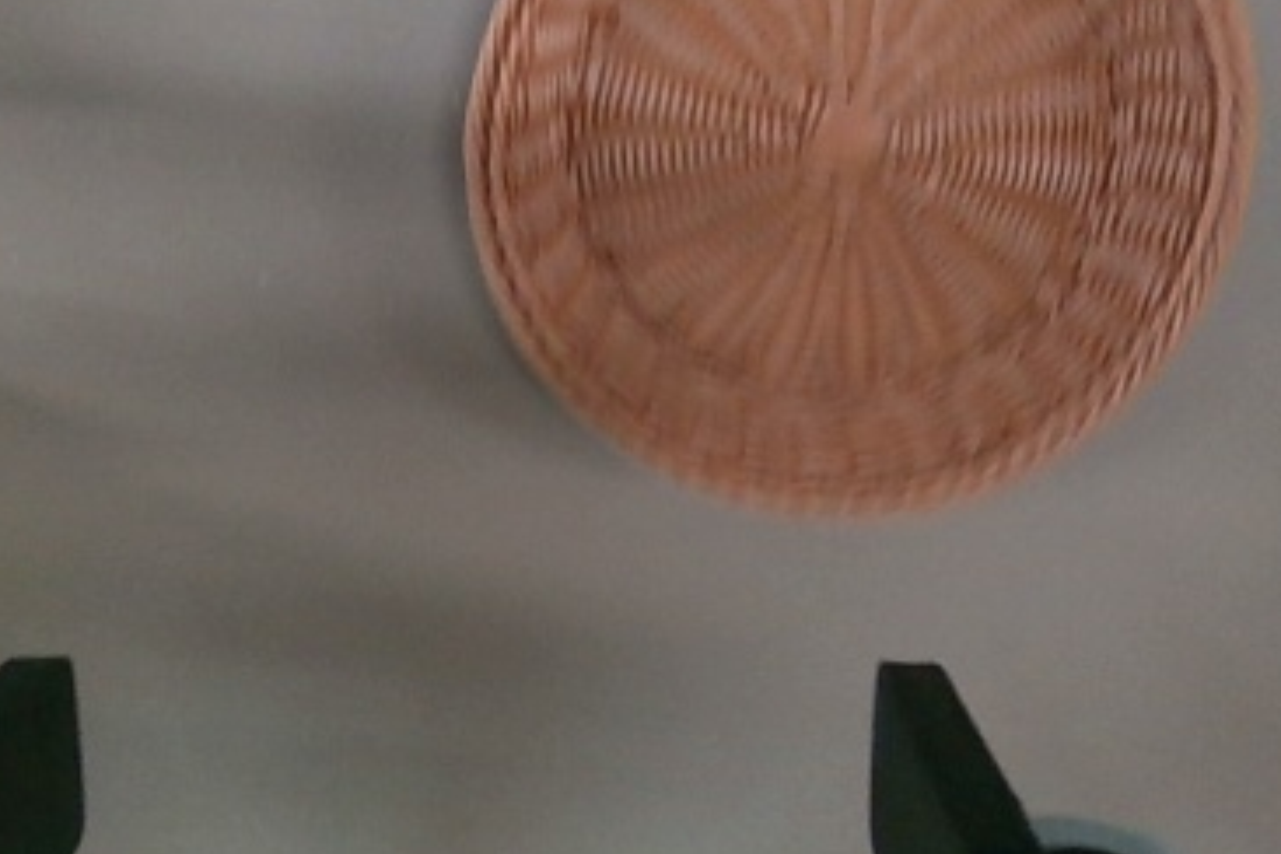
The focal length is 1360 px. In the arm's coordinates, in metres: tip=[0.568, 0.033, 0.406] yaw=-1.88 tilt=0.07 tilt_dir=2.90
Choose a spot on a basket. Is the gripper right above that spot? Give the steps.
Basket: pixel (859, 124)
Spot straight below the gripper: (544, 158)
Error right in the picture ≈ 0.127 m
Error up in the picture ≈ 0.008 m
Picture right, in the arm's axes = (cos(yaw), sin(yaw)) = (cos(-1.88), sin(-1.88)) = (-0.304, -0.953)
Picture up, in the arm's axes = (-sin(yaw), cos(yaw)) = (0.953, -0.304)
Move = error right * picture right + error up * picture up = 0.127 * (-0.304, -0.953) + 0.008 * (0.953, -0.304) = (-0.031, -0.123) m
New position = tip + move = (0.568, 0.033) + (-0.031, -0.123) = (0.537, -0.090) m
Distance to move = sqrt((-0.031)^2 + (-0.123)^2) = 0.127 m
Lined up (within 0.02 m)? 0.127 >= 0.02, so no
